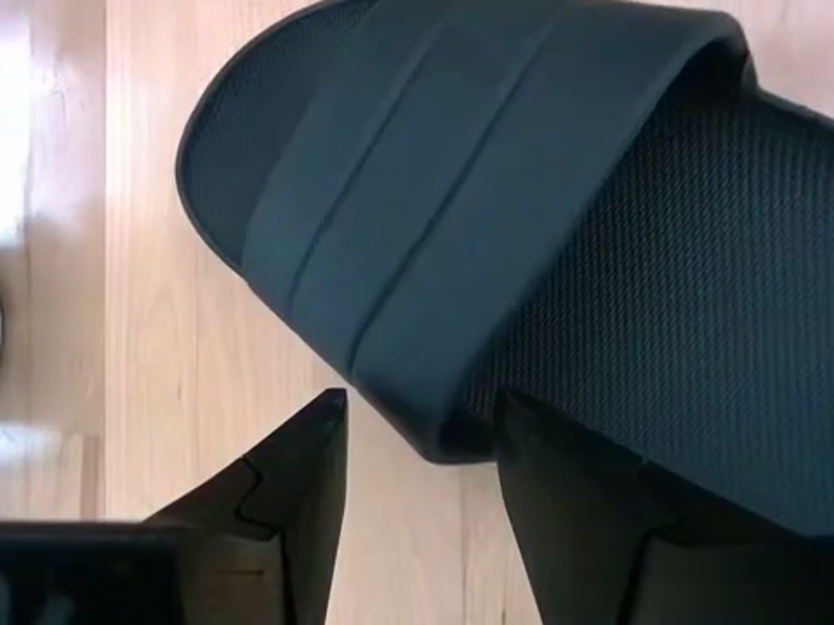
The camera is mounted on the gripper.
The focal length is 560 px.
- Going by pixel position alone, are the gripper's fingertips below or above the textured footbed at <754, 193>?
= below
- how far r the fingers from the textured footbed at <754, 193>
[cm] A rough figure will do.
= 8
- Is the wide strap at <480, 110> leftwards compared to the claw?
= no
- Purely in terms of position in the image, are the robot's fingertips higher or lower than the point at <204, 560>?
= higher
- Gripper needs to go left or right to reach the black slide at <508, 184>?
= right
